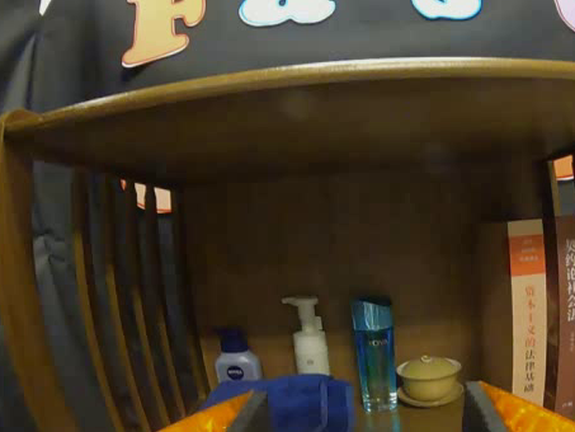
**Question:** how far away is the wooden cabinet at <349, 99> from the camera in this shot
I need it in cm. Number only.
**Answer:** 26.5

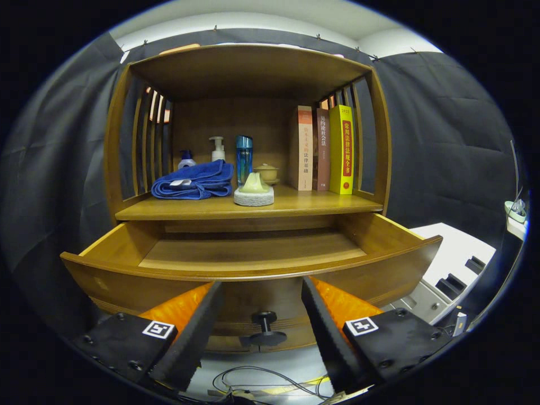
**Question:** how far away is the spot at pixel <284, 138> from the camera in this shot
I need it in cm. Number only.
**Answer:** 61.8

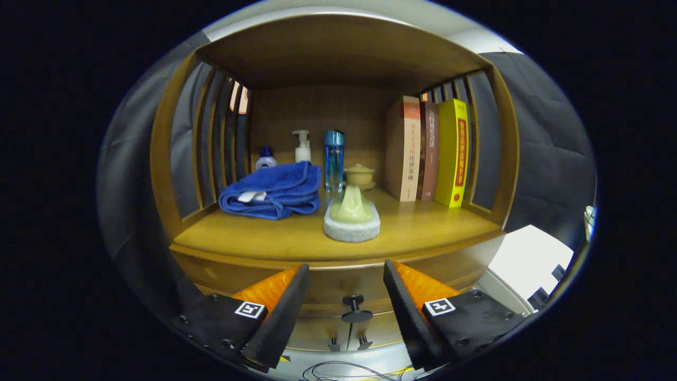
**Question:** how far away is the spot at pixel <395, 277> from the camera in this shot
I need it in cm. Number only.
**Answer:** 10.8

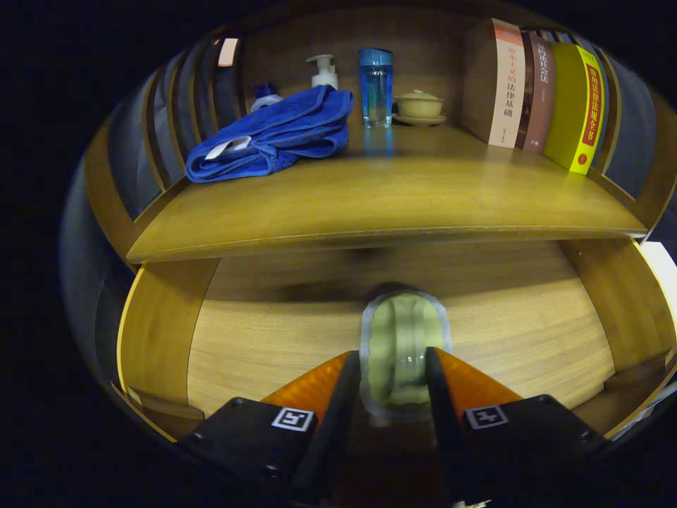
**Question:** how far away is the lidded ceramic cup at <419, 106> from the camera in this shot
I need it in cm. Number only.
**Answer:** 25.6

